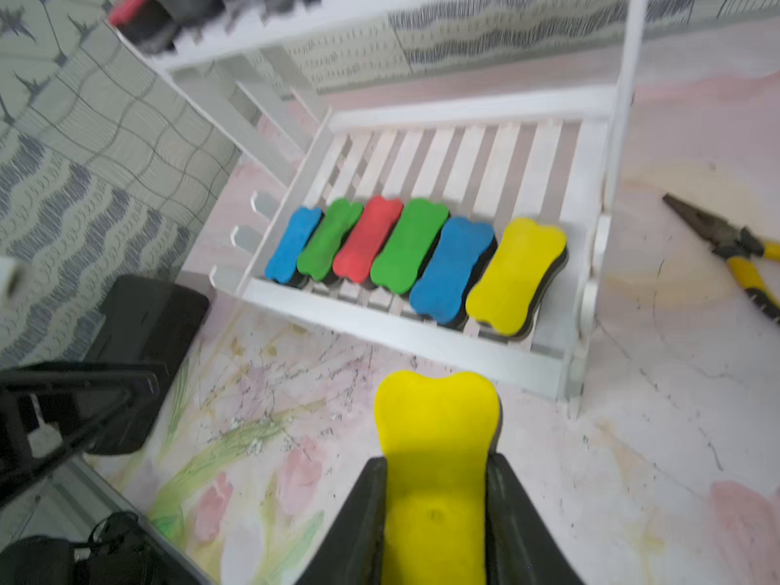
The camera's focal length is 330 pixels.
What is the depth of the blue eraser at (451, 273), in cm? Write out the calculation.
Real size ≈ 6.7 cm
Opposite edges: (431, 316), (475, 222)
Size in the image = √((475 − 431)² + (316 − 222)²) = 104 px
Depth = focal length × real size ÷ size in the image = 330 × 6.7 ÷ 104 = 21.3 cm
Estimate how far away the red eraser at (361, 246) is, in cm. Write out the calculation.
Real size ≈ 6.7 cm
Opposite edges: (346, 277), (386, 199)
Size in the image = √((386 − 346)² + (277 − 199)²) = 88 px
Depth = focal length × real size ÷ size in the image = 330 × 6.7 ÷ 88 = 25.1 cm
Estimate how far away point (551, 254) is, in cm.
19.4
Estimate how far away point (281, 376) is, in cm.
43.2
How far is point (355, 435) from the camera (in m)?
0.360
